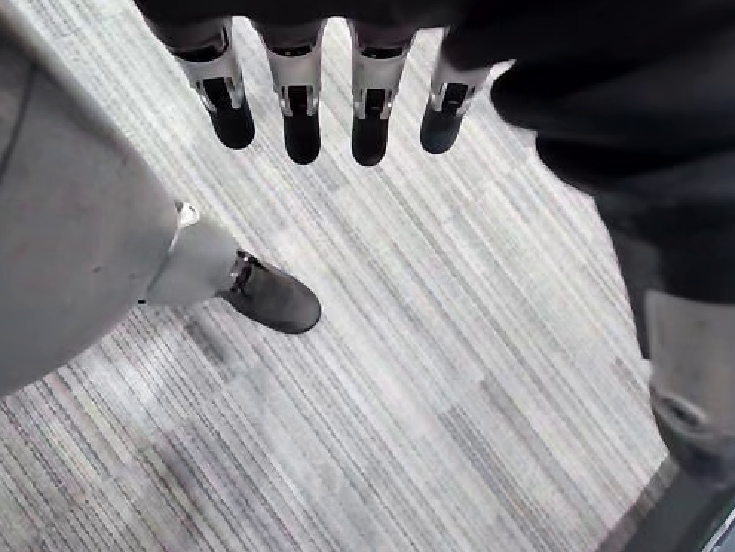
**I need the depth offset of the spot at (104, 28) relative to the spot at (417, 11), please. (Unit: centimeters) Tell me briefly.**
Roughly 48.3 cm.

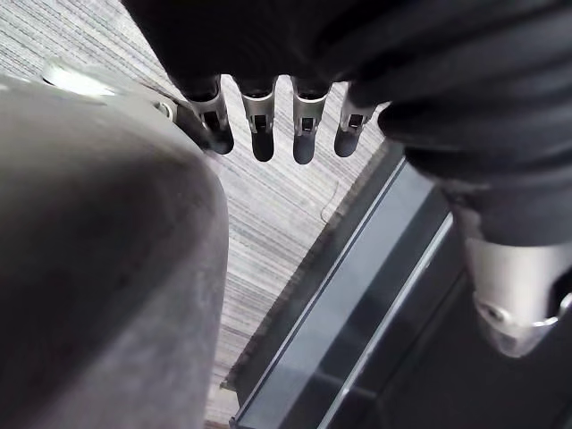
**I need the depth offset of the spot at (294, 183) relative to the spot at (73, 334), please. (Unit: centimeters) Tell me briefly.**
Roughly 56.9 cm.

